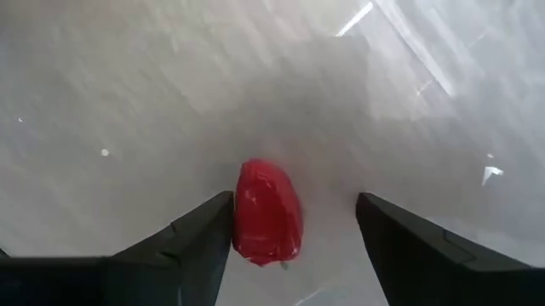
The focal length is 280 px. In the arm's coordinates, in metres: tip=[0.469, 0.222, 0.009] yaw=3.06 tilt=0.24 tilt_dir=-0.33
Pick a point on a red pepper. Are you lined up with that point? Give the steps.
Red pepper: at (266, 212)
Where the gripper would land: (299, 201)
Error right in the picture ≈ -0.008 m
Error up in the picture ≈ 0.003 m
Picture right, in the arm's axes = (cos(yaw), sin(yaw)) = (cos(3.06), sin(3.06)) = (-0.997, 0.082)
Picture up, in the arm's axes = (-sin(yaw), cos(yaw)) = (-0.082, -0.997)
Move = error right × picture right + error up × picture up = -0.008 × (-0.997, 0.082) + 0.003 × (-0.082, -0.997) = (0.008, -0.004) m
Goal = tip + move = (0.469, 0.222) + (0.008, -0.004) = (0.477, 0.218) m
Length of the move = √(0.008² + (-0.004)²) = 0.009 m
Lined up (within 0.02 m)? 0.009 < 0.02, so yes
